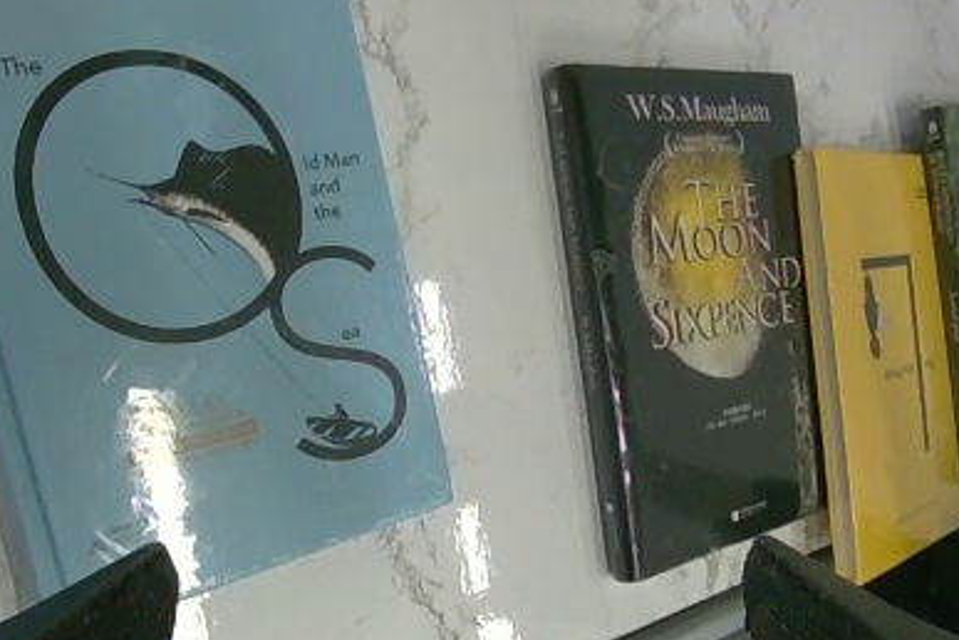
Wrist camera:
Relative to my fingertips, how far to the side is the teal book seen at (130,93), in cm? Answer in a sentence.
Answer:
Centering the tool tip on the teal book seen at (130,93) calls for a sideways translation of 10.0 cm left.
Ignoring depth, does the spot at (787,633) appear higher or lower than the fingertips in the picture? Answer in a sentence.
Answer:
In the picture, the spot at (787,633) appears lower than the fingertips.
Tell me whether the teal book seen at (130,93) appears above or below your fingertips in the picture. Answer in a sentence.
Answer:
The teal book seen at (130,93) appears above the fingertips in the picture.
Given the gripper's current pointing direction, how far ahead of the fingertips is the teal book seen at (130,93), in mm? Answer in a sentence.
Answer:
The along-axis distance from the fingertips to the teal book seen at (130,93) works out to 187 mm.
